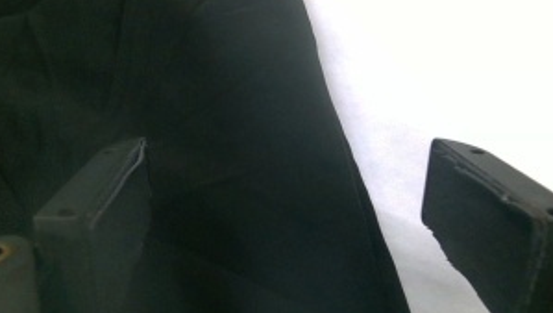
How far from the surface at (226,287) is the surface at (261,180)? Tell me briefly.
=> Close to 3.8 cm.
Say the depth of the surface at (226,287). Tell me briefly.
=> The depth is 12.1 cm.
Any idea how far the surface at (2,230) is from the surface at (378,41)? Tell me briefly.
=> The distance is about 16.3 cm.
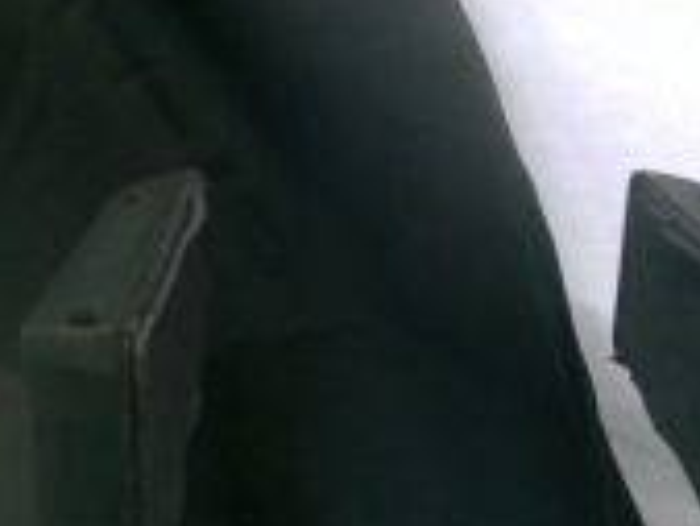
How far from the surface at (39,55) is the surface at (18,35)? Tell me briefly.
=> Close to 0.7 cm.
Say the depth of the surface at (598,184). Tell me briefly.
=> The depth is 15.0 cm.
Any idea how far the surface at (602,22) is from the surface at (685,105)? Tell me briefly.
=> The distance is about 2.1 cm.
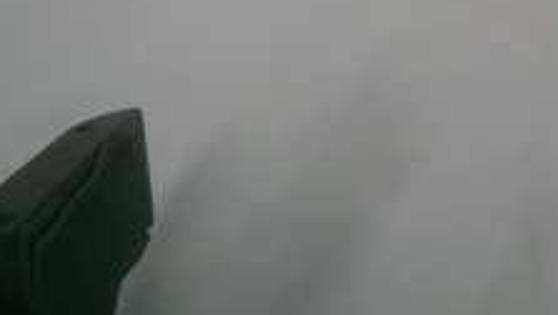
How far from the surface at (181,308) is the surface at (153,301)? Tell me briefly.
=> Close to 0.6 cm.
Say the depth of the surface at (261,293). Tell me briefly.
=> The depth is 12.8 cm.
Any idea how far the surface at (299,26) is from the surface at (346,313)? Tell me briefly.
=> The distance is about 7.7 cm.
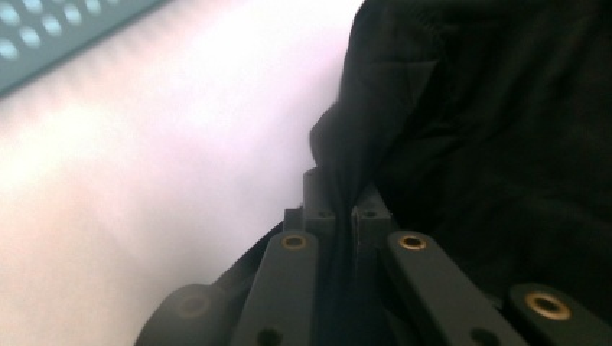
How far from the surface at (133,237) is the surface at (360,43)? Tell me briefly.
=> Close to 14.1 cm.
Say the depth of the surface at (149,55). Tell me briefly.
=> The depth is 20.7 cm.
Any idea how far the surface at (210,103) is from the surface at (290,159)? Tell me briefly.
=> The distance is about 6.3 cm.
